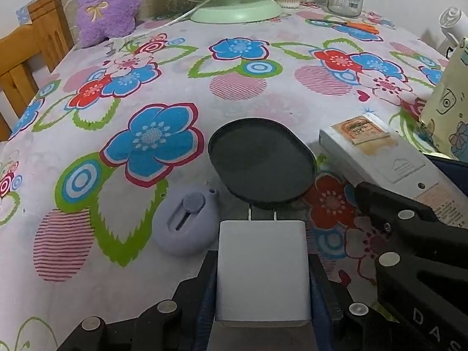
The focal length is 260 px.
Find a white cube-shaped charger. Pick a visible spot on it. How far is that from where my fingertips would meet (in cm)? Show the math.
Where the fingertips would meet: at (259, 259), depth ≈ 13.1 cm
White cube-shaped charger: at (262, 257), depth ≈ 10.5 cm
Ahead = object depth - fingertip depth = 10.5 - 13.1 = -2.6 cm
Right of the fingertips ≈ 0.1 cm
Down from the fingertips ≈ -0.8 cm
Distance = √(ahead² + right² + down²) = √((-2.6)² + 0.1² + (-0.8)²) = 2.7 cm
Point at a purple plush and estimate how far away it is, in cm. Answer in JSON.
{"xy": [108, 3], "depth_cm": 30.3}
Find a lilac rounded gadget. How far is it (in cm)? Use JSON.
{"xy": [185, 223], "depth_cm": 13.3}
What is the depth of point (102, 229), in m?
0.139
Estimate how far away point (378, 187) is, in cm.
11.9
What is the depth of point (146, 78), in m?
0.248
